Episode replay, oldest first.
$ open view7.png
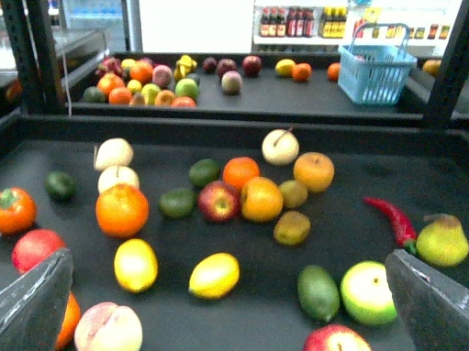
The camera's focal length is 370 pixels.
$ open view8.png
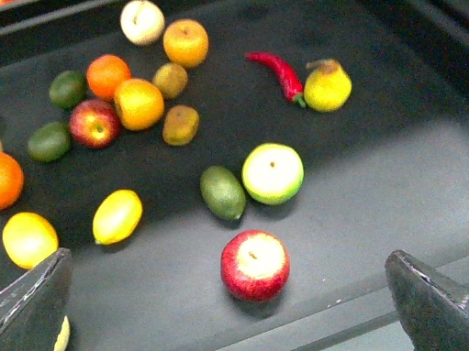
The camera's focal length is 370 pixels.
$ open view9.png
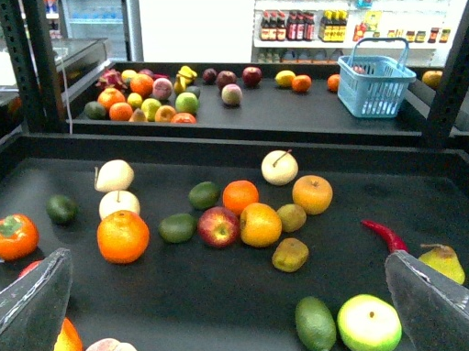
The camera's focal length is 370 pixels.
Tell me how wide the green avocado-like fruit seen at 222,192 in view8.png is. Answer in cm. 5.5 cm
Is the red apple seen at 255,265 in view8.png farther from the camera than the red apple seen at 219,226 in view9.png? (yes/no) No
